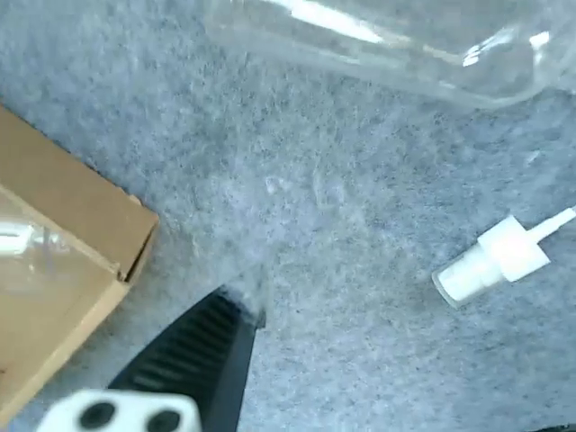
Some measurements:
[INFO] camera-to-spot at pixel column 361, row 368 distance: 8.6 inches
[INFO] the spot at pixel column 414, row 269 or the spot at pixel column 470, row 409 farther away: the spot at pixel column 470, row 409
[INFO] the spot at pixel column 559, row 243 depth (from camera): 6.7 inches
[INFO] range the spot at pixel column 443, row 414 to the spot at pixel column 559, row 243: 4.9 inches
[INFO] deeper of the spot at pixel column 468, row 301 and the spot at pixel column 443, row 414: the spot at pixel column 443, row 414
[INFO] the spot at pixel column 457, row 302 range from camera: 6.8 inches
